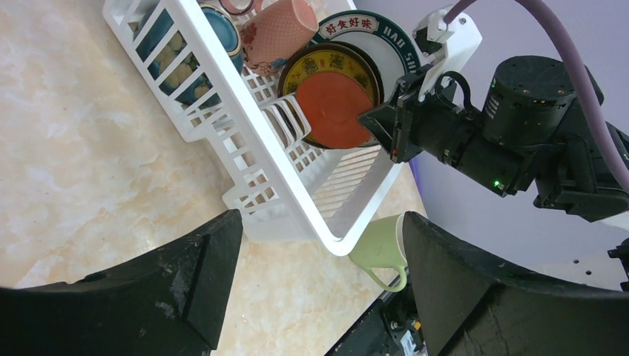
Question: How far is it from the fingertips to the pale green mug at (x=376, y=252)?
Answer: That's about 37.6 centimetres.

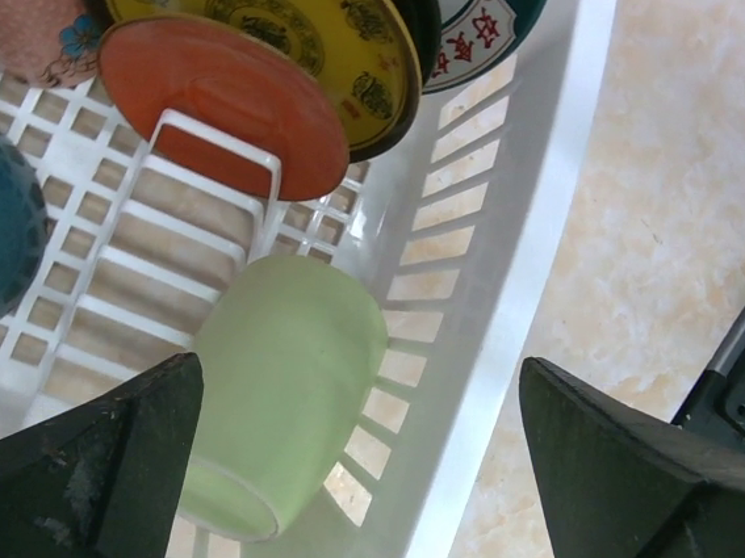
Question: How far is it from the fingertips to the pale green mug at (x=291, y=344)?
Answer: That's about 7.5 centimetres.

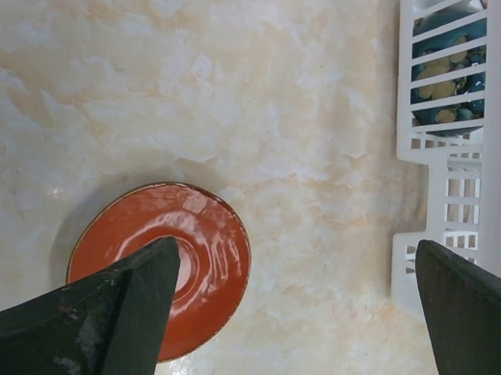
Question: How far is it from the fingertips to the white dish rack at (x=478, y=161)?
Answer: That's about 22.2 centimetres.

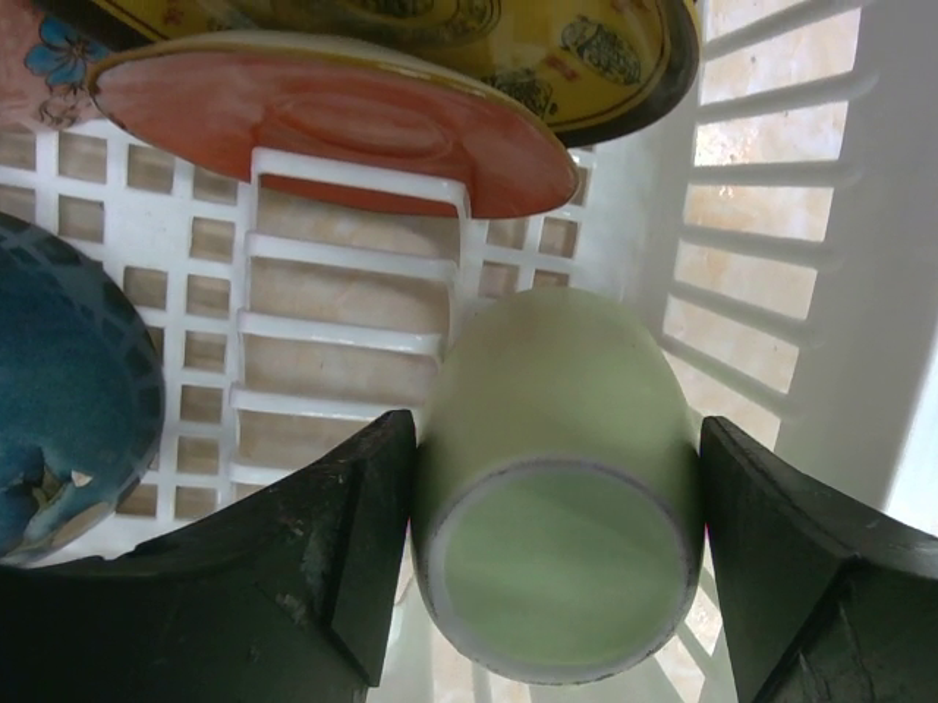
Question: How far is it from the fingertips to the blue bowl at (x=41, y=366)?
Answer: That's about 14.7 centimetres.

